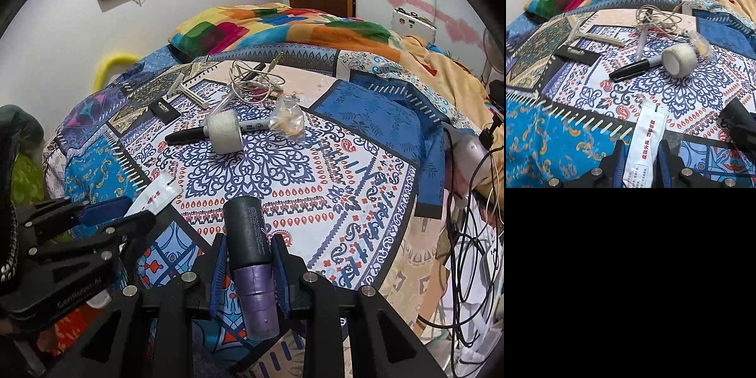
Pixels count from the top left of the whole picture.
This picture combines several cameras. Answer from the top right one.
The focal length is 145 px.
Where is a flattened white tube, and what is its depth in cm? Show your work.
Location: (644, 152)
Opposite edges: (628, 156), (654, 162)
Size in pixels = sqrt((654 - 628)^2 + (162 - 156)^2) = 27 px
Actual size ≈ 2.2 cm
Depth = focal length * actual size / size in pixels = 145 * 2.2 / 27 = 11.8 cm
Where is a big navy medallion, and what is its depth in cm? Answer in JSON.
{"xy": [679, 88], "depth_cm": 15.8}
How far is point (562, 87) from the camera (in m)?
0.159
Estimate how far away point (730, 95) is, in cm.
15.4
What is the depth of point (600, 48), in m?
0.193
